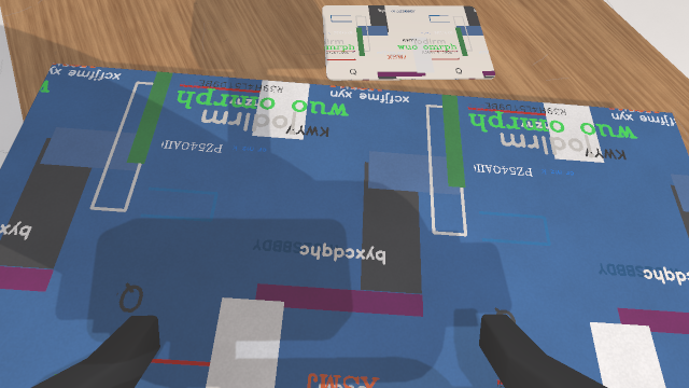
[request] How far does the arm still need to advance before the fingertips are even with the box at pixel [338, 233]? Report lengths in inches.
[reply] 1.4 inches.
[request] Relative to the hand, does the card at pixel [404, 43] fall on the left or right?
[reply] Right.
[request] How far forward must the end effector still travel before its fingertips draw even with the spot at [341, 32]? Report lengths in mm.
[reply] 142 millimeters.
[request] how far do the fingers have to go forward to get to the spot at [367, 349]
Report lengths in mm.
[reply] 11 millimeters.
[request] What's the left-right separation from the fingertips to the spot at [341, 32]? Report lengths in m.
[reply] 0.011 meters to the right.
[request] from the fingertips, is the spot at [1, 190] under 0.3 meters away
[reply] Yep.
